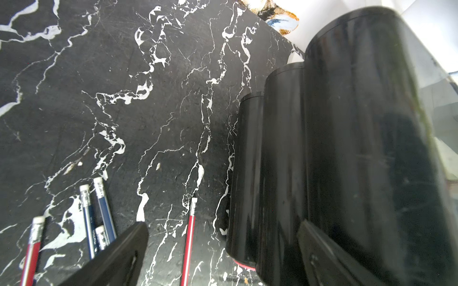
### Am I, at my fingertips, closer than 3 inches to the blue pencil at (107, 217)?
No.

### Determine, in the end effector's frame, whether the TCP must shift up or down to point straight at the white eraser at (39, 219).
down

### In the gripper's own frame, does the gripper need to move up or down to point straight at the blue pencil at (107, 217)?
down

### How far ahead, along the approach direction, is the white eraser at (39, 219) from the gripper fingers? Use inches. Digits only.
1.2

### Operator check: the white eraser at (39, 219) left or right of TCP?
left

